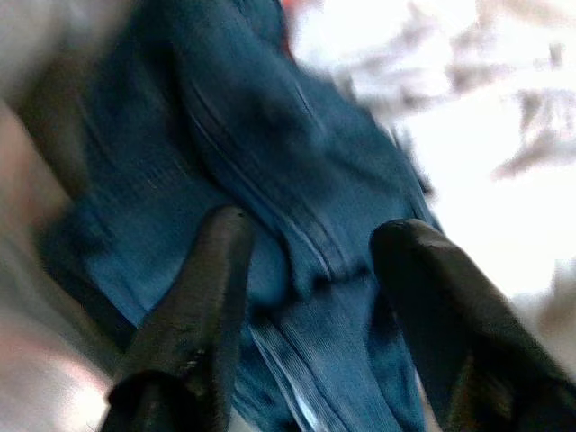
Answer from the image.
How much is the distance from the spot at pixel (346, 301) to the blue garment located at (297, 152) in centimeters? Format: JSON
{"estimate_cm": 7.0}
From where the camera sits, does the spot at pixel (299, 96) lie nearer than the spot at pixel (342, 236)? Format: JSON
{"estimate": false}
Along the viewing direction, how far away is the spot at pixel (396, 256) in centimeters? Format: JSON
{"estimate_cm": 8.7}
